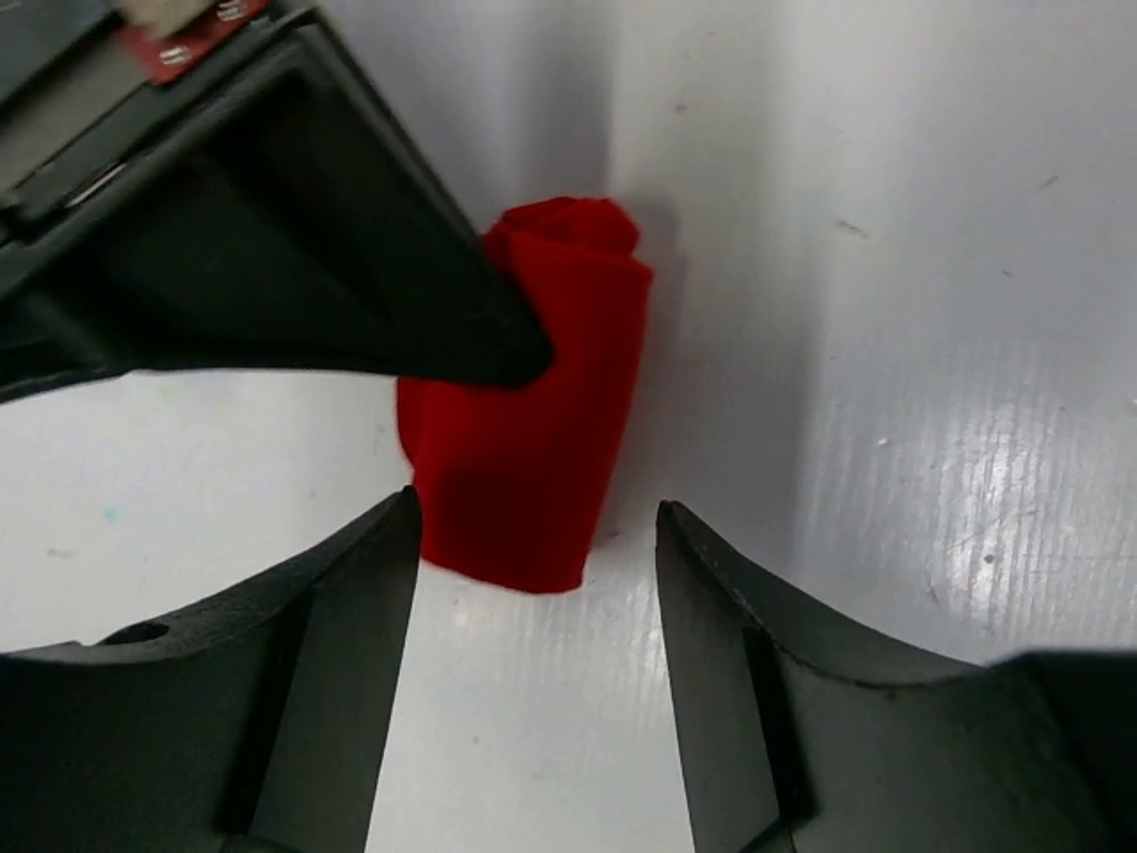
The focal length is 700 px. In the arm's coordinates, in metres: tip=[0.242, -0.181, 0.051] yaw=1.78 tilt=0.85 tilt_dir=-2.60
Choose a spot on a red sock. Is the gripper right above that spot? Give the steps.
Red sock: pixel (516, 466)
Going straight down, the gripper lands at: (546, 509)
Gap right in the image ≈ -0.006 m
Gap up in the image ≈ 0.009 m
Image right, in the arm's axes = (cos(yaw), sin(yaw)) = (cos(1.78), sin(1.78)) = (-0.208, 0.978)
Image up, in the arm's axes = (-sin(yaw), cos(yaw)) = (-0.978, -0.208)
Move = gap right × image right + gap up × image up = -0.006 × (-0.208, 0.978) + 0.009 × (-0.978, -0.208) = (-0.008, -0.008) m
Goal = tip + move = (0.242, -0.181) + (-0.008, -0.008) = (0.234, -0.189) m
Length of the move = √((-0.008)² + (-0.008)²) = 0.011 m
Lined up (within 0.02 m)? 0.011 < 0.02, so yes
